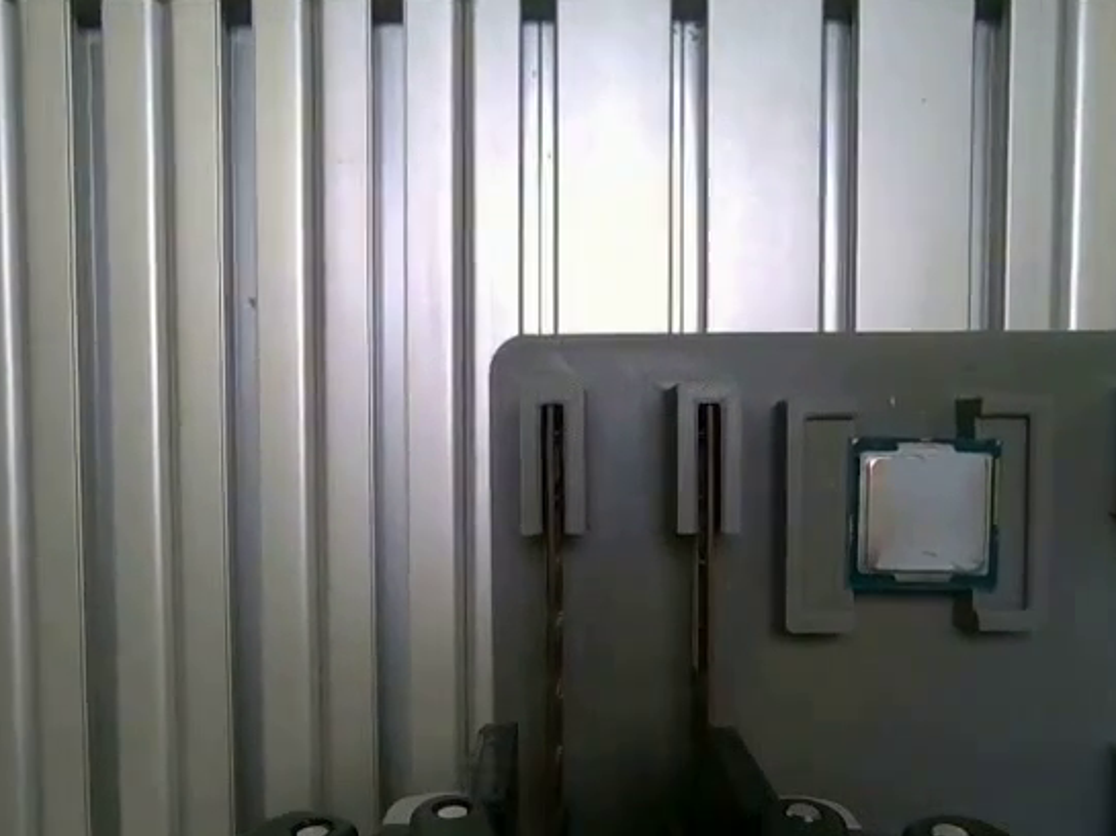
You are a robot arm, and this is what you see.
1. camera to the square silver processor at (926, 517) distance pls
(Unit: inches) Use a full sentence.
In this image, the depth of the square silver processor at (926, 517) is roughly 7.7 inches.
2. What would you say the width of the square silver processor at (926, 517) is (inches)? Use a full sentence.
For the square silver processor at (926, 517), the width is 1.3 inches.
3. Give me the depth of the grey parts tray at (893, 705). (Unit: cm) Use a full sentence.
In this image, the depth of the grey parts tray at (893, 705) is roughly 20.9 centimeters.
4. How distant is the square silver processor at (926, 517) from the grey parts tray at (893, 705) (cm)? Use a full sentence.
A straight line from the grey parts tray at (893, 705) to the square silver processor at (926, 517) would be 5.1 centimeters long.
